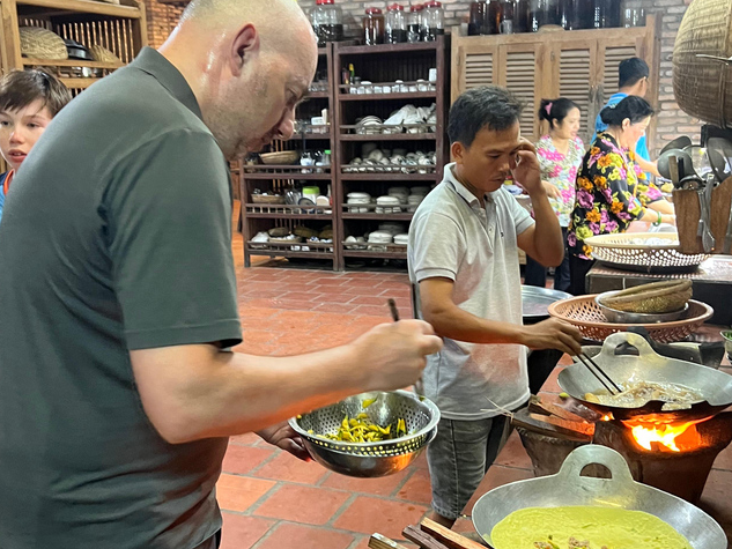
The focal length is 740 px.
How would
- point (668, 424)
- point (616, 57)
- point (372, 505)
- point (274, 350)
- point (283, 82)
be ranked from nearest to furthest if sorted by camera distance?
point (283, 82), point (668, 424), point (372, 505), point (274, 350), point (616, 57)

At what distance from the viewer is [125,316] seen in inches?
38.7

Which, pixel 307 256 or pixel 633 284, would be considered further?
pixel 307 256

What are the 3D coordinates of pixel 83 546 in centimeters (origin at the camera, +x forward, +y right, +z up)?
(115, -44, -43)

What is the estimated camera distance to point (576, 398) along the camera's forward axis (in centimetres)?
186

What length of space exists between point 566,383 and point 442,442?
0.52m

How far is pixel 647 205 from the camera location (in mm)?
4800

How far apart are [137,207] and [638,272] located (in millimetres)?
2984

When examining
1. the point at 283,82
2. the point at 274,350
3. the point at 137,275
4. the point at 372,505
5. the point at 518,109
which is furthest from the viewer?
the point at 274,350

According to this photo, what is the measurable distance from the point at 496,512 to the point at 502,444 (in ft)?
3.25

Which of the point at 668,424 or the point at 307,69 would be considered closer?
the point at 307,69

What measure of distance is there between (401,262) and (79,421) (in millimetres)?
7370

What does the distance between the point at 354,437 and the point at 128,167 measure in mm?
851

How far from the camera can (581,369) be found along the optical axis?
2.09m

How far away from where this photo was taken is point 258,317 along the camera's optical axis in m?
6.28

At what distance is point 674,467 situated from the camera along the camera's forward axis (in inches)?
65.0

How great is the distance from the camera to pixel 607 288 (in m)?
3.52

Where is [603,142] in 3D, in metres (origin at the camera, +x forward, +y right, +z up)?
(4.59, 1.46, 0.81)

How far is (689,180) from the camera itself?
265 centimetres

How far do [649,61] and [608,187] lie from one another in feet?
10.9

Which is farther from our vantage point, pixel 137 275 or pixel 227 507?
pixel 227 507

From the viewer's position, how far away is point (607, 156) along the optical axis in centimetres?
454

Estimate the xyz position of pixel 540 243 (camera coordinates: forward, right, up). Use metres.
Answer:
(2.55, 0.60, 0.11)
